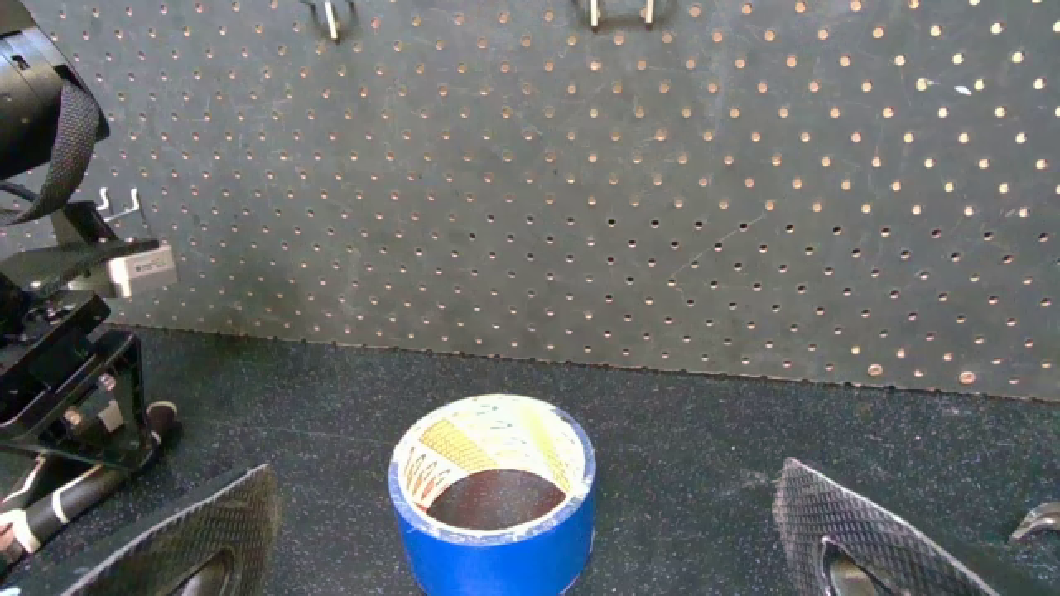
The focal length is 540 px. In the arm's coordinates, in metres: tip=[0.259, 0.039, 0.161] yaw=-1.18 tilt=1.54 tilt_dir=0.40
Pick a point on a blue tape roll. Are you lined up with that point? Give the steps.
Blue tape roll: pixel (524, 560)
Going straight down, the gripper lands: below the picture
Error right in the picture ≈ -0.008 m
Error up in the picture ≈ 0.068 m
Picture right, in the arm's axes = (cos(yaw), sin(yaw)) = (cos(-1.18), sin(-1.18)) = (0.381, -0.925)
Picture up, in the arm's axes = (-sin(yaw), cos(yaw)) = (0.925, 0.381)
Move = error right * picture right + error up * picture up = -0.008 * (0.381, -0.925) + 0.068 * (0.925, 0.381) = (0.060, 0.033) m
New position = tip + move = (0.259, 0.039) + (0.060, 0.033) = (0.319, 0.072) m
Distance to move = sqrt(0.060^2 + 0.033^2) = 0.068 m
Lined up (within 0.02 m)? 0.068 >= 0.02, so no
